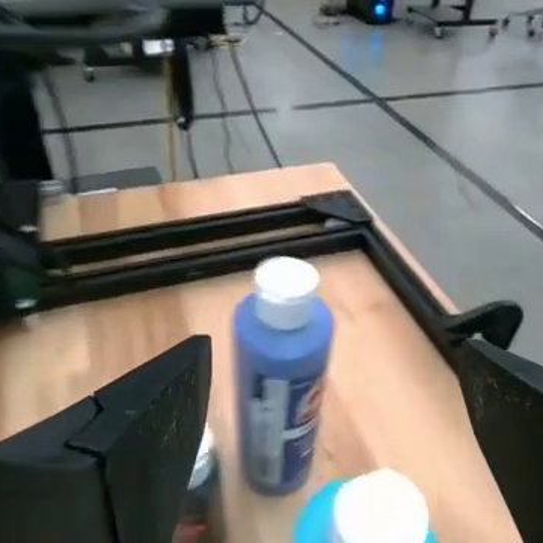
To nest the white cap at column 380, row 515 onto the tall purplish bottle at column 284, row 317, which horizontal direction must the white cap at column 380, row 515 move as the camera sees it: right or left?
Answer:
left
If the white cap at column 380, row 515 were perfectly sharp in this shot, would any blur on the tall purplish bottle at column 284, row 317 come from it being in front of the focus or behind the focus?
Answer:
behind the focus
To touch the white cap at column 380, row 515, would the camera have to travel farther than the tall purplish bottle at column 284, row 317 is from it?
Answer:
no
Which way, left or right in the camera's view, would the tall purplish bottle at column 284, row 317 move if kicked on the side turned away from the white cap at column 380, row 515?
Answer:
right
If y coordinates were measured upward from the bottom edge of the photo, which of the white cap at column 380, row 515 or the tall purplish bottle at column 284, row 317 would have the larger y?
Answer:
the tall purplish bottle
